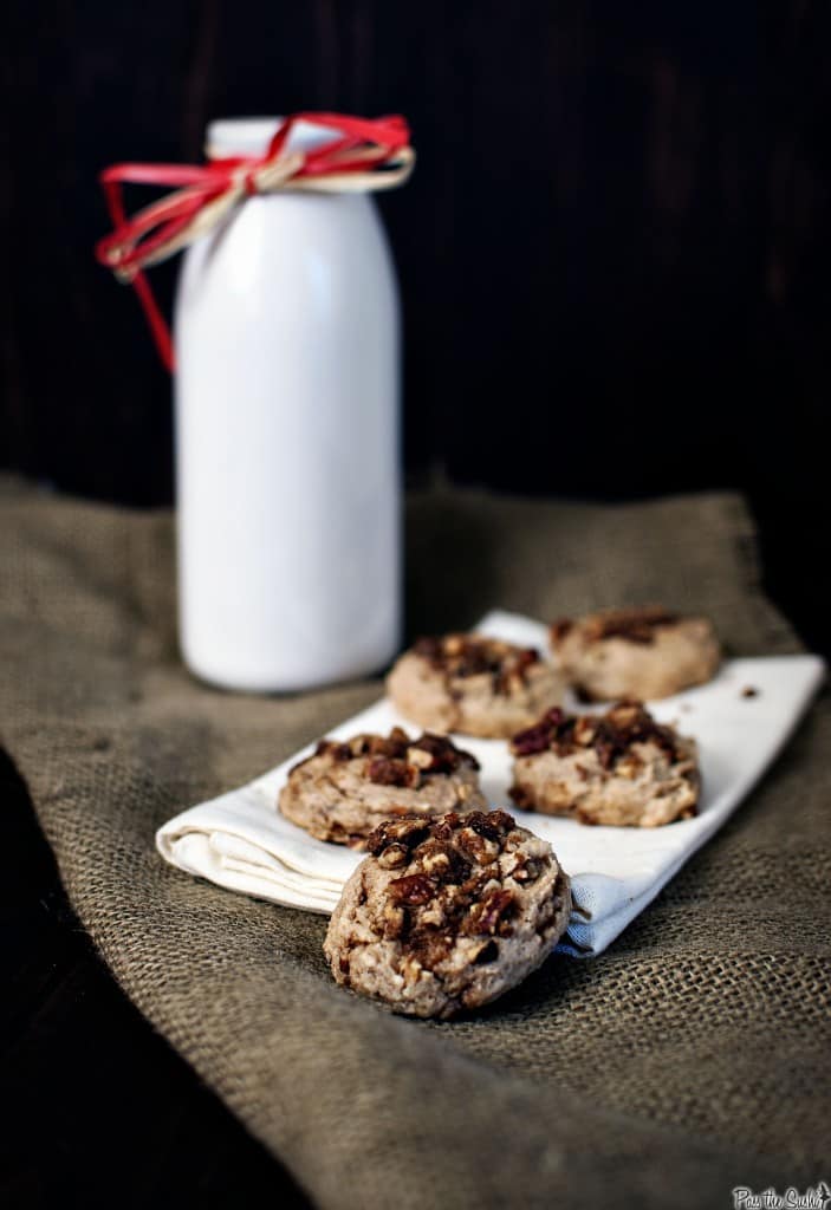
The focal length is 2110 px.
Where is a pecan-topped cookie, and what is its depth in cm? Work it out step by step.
Location: (447, 912)
Opposite edges: (330, 961), (560, 869)
Apparent span = sqrt((560 - 330)^2 + (961 - 869)^2) = 248 px
Physical span: about 6.7 cm
Distance = focal length * physical span / apparent span = 2110 * 6.7 / 248 = 57.0 cm
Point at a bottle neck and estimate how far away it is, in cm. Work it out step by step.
Location: (259, 137)
Opposite edges: (205, 140), (336, 132)
Apparent span = sqrt((336 - 205)^2 + (140 - 132)^2) = 131 px
Physical span: about 4.7 cm
Distance = focal length * physical span / apparent span = 2110 * 4.7 / 131 = 75.7 cm
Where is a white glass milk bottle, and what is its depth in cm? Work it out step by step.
Location: (286, 435)
Opposite edges: (276, 124), (291, 687)
Apparent span = sqrt((291 - 276)^2 + (687 - 124)^2) = 563 px
Physical span: about 20.6 cm
Distance = focal length * physical span / apparent span = 2110 * 20.6 / 563 = 77.2 cm
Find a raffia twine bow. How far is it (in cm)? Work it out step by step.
Location: (237, 183)
Opposite edges: (96, 253), (406, 124)
Apparent span = sqrt((406 - 96)^2 + (253 - 124)^2) = 336 px
Physical span: about 11.9 cm
Distance = focal length * physical span / apparent span = 2110 * 11.9 / 336 = 74.7 cm
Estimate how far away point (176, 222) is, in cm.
76.2
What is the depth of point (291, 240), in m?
0.751
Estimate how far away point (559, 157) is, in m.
0.907
